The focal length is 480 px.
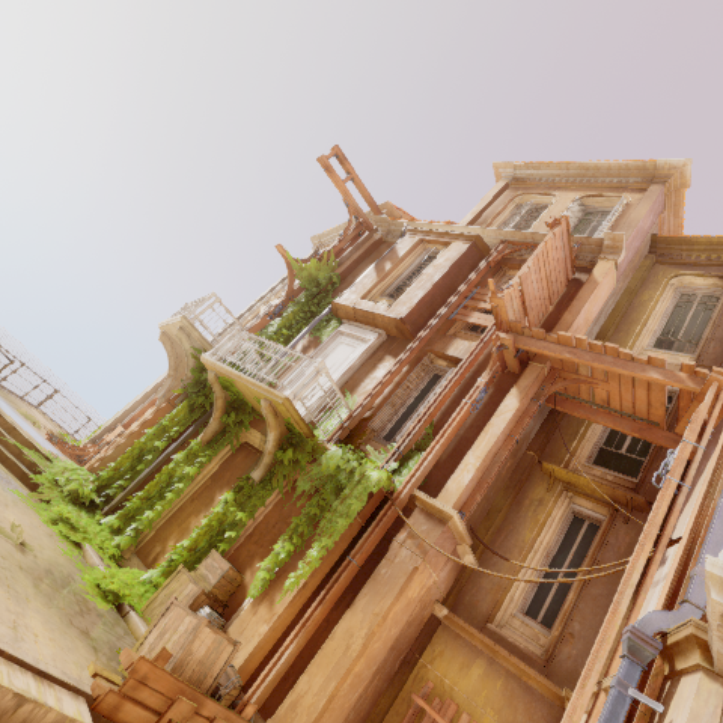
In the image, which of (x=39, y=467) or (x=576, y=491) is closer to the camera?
(x=576, y=491)

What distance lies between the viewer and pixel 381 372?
492 inches

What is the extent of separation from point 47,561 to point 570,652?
8707mm

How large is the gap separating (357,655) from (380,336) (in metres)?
7.65

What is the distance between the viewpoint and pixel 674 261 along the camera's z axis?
1349 centimetres

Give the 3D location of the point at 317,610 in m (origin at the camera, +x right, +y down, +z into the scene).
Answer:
(-0.71, 4.17, 8.40)

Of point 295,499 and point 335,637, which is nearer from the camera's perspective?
point 335,637

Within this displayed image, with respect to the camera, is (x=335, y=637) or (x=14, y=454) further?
(x=14, y=454)

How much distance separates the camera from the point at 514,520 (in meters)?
10.2

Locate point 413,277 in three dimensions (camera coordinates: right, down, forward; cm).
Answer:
(166, -263, 1482)

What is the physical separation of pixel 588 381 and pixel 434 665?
6147 millimetres

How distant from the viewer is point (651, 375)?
8.40 metres

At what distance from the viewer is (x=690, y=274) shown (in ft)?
42.6

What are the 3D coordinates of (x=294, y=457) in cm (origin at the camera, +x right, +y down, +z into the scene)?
(-143, 207, 1082)

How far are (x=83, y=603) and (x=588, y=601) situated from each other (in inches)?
328

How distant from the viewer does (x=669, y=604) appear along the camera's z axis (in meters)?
3.85

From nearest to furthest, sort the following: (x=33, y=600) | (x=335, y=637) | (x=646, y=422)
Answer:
(x=33, y=600) → (x=335, y=637) → (x=646, y=422)

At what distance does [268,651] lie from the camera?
8.57m

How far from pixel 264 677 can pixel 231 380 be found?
5969mm

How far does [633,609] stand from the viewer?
597 cm

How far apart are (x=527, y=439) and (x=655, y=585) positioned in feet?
13.6

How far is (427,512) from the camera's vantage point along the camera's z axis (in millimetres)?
8825

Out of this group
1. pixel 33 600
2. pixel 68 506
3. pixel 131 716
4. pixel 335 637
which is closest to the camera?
pixel 131 716
